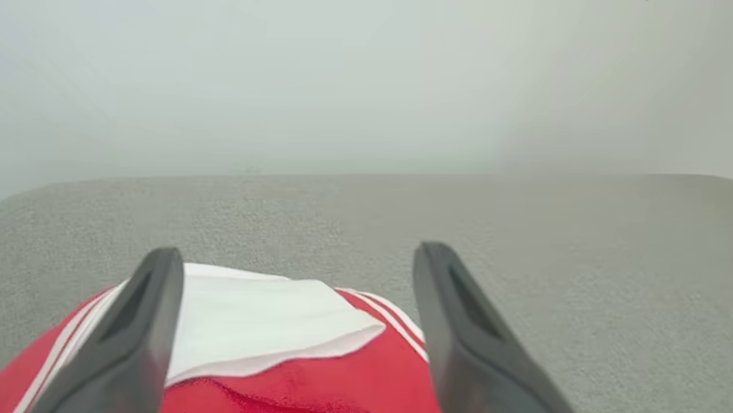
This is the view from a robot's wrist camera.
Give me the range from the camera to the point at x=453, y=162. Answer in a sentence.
The estimated depth of the point at x=453, y=162 from the camera is 956 mm.
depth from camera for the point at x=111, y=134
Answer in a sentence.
The camera's distance to the point at x=111, y=134 comes out to 691 mm.
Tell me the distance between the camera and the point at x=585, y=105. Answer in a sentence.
Measured from the camera, the point at x=585, y=105 is 999 mm away.
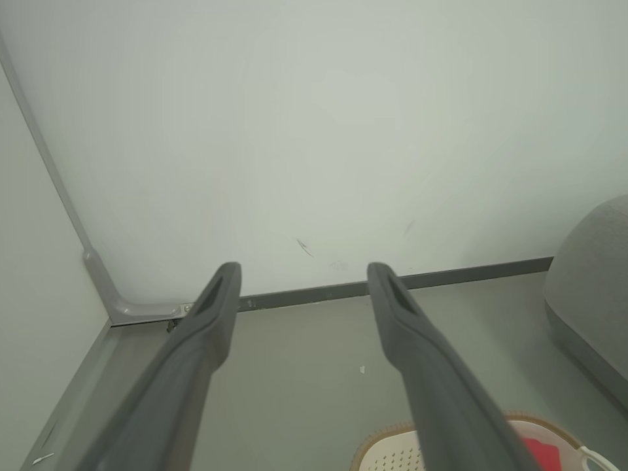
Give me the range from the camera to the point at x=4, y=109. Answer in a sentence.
The estimated depth of the point at x=4, y=109 from the camera is 503 mm.
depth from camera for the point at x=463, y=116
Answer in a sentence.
The camera's distance to the point at x=463, y=116 comes out to 664 mm.
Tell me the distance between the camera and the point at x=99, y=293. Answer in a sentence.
Measured from the camera, the point at x=99, y=293 is 700 mm away.
